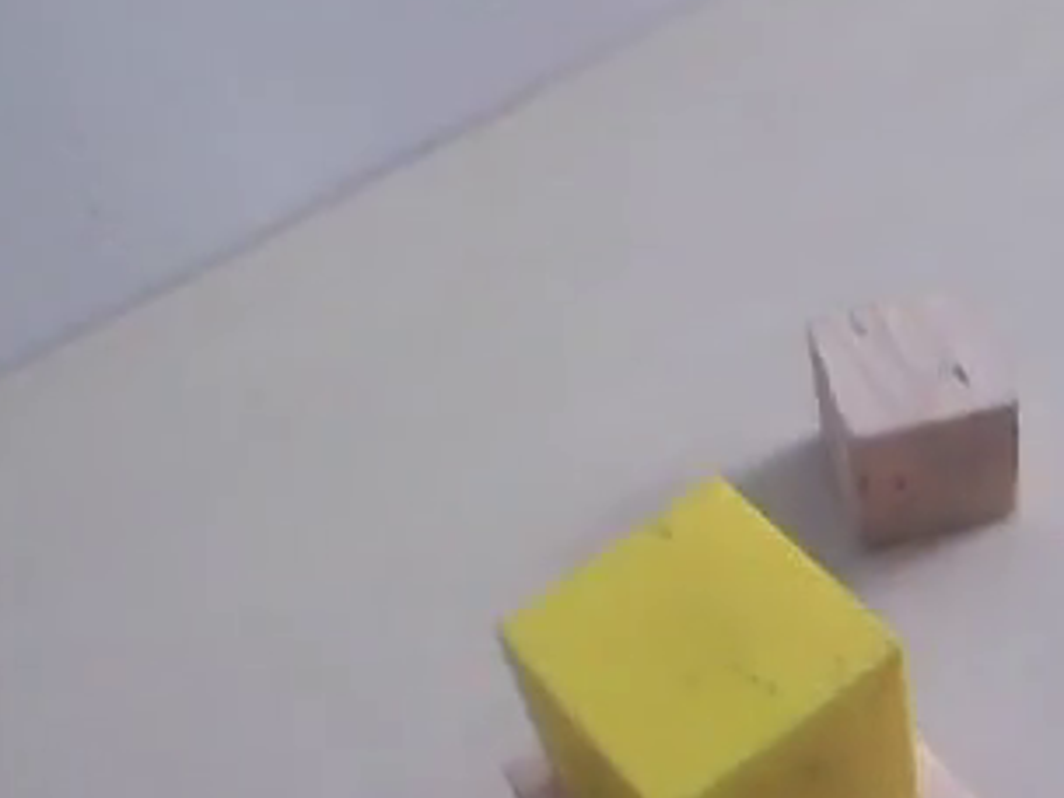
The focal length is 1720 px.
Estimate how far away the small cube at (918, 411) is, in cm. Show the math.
True size: about 7.1 cm
Opposite edges: (889, 301), (950, 531)
Size in pixels = sqrt((950 - 889)^2 + (531 - 301)^2) = 238 px
Distance = focal length * true size / size in pixels = 1720 * 7.1 / 238 = 51.3 cm
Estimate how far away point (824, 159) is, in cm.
63.6
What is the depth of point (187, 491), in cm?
59.5
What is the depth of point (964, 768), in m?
0.47
